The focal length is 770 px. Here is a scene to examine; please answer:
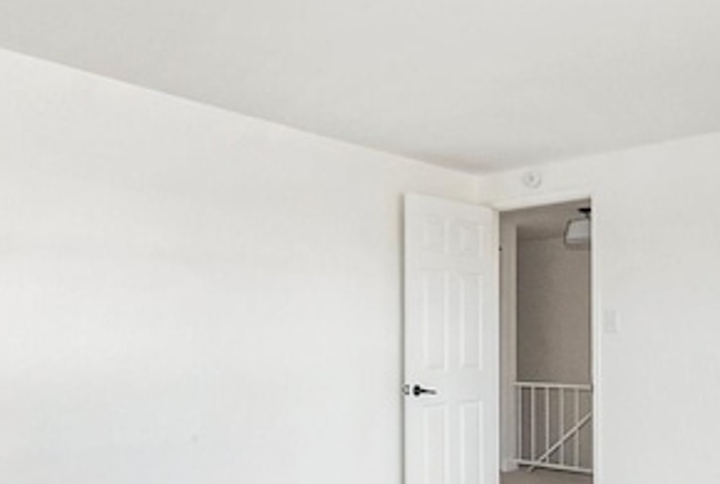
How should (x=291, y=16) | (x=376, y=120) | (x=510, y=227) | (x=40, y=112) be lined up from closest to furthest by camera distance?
(x=291, y=16), (x=40, y=112), (x=376, y=120), (x=510, y=227)

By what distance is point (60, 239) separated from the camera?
128 inches

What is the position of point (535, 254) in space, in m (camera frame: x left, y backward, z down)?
(-1.78, -7.73, 0.14)

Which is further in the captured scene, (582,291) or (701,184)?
(582,291)

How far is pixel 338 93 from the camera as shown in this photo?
354cm

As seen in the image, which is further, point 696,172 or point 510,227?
point 510,227

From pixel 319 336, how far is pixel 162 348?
0.90 m

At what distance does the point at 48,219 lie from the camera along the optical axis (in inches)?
127

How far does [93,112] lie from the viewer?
134 inches

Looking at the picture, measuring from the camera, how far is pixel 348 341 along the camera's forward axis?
13.9 feet

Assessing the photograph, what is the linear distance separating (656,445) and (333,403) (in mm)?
1781

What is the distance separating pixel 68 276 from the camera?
3259 millimetres

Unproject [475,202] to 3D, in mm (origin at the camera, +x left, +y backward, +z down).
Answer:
(-768, -5083, -245)

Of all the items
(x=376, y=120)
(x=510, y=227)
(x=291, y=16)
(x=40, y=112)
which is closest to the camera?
(x=291, y=16)

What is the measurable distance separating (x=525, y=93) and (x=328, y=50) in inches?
36.5

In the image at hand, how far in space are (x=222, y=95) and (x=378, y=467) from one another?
213cm

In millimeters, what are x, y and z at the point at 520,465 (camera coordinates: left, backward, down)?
(-1524, -7021, 2122)

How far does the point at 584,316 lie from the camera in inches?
284

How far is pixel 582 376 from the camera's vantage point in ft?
23.4

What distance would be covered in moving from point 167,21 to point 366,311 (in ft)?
6.57

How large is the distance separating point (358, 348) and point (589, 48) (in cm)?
208

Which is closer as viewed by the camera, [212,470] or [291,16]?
[291,16]

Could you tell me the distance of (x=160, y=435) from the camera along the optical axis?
11.2 feet
